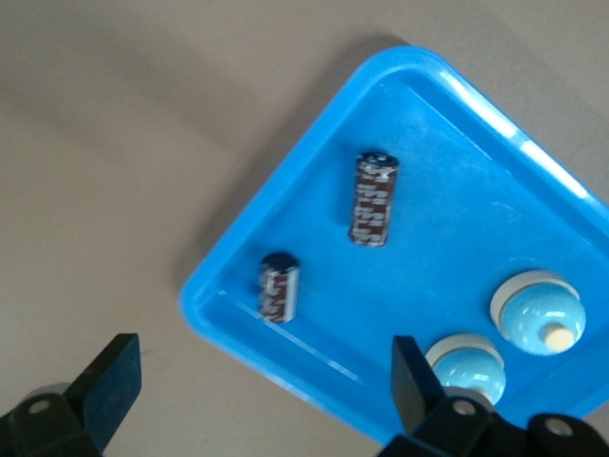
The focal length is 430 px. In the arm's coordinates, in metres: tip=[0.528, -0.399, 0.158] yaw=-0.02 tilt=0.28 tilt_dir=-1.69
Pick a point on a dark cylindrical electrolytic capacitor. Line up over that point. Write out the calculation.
Dark cylindrical electrolytic capacitor: at (375, 169)
Going straight down, the gripper lands at: (283, 202)
Offset right in the image: about 0.061 m
Offset up in the image: about 0.033 m
Image right, in the arm's axes = (cos(yaw), sin(yaw)) = (cos(-0.02), sin(-0.02)) = (1.000, -0.020)
Image up, in the arm's axes = (-sin(yaw), cos(yaw)) = (0.020, 1.000)
Move = offset right * image right + offset up * image up = 0.061 * (1.000, -0.020) + 0.033 * (0.020, 1.000) = (0.062, 0.032) m
Target = tip + move = (0.528, -0.399) + (0.062, 0.032) = (0.590, -0.367) m
Length of the move = sqrt(0.062^2 + 0.032^2) = 0.070 m
Already lined up (within 0.02 m)? 0.070 >= 0.02, so no
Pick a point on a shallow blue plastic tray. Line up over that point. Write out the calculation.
Shallow blue plastic tray: at (485, 209)
Going straight down, the gripper lands at: (283, 202)
Offset right in the image: about 0.148 m
Offset up in the image: about -0.007 m
Image right, in the arm's axes = (cos(yaw), sin(yaw)) = (cos(-0.02), sin(-0.02)) = (1.000, -0.020)
Image up, in the arm's axes = (-sin(yaw), cos(yaw)) = (0.020, 1.000)
Move = offset right * image right + offset up * image up = 0.148 * (1.000, -0.020) + (-0.007) * (0.020, 1.000) = (0.148, -0.010) m
Target = tip + move = (0.528, -0.399) + (0.148, -0.010) = (0.676, -0.409) m
Length of the move = sqrt(0.148^2 + (-0.010)^2) = 0.148 m
Already lined up (within 0.02 m)? 0.148 >= 0.02, so no
